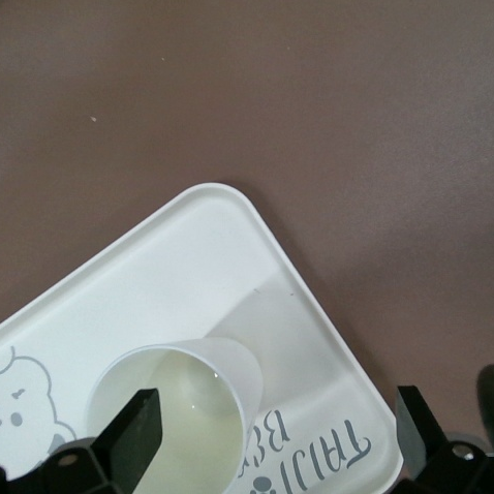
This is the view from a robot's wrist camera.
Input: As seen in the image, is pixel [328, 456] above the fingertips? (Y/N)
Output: N.
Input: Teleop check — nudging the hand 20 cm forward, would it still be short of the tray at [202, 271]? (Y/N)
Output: N.
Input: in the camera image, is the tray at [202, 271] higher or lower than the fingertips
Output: Higher.
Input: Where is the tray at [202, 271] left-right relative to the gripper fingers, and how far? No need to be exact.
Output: Left by 2 in.
